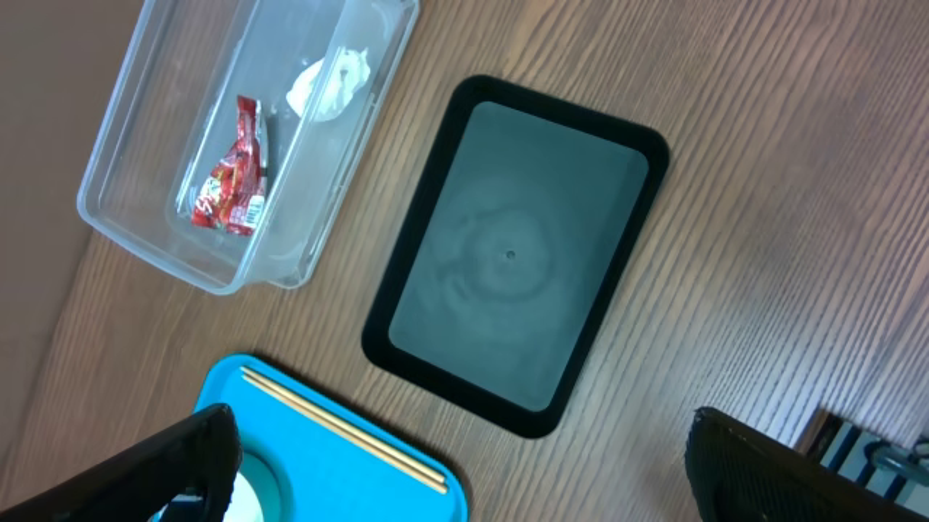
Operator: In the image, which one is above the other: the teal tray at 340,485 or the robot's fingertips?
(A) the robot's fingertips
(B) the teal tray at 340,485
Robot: A
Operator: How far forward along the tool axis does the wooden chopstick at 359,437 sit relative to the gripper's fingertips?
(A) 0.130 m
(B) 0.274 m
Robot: B
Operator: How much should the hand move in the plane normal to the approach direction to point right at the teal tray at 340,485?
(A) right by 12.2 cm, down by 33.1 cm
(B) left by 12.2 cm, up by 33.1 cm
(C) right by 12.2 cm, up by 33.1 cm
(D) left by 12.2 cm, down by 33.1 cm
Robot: D
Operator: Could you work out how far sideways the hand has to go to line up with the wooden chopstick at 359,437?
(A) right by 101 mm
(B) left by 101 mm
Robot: B
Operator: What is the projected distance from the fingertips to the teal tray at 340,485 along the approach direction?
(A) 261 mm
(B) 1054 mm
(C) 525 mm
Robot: A
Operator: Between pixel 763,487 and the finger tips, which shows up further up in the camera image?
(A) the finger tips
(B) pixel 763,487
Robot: A
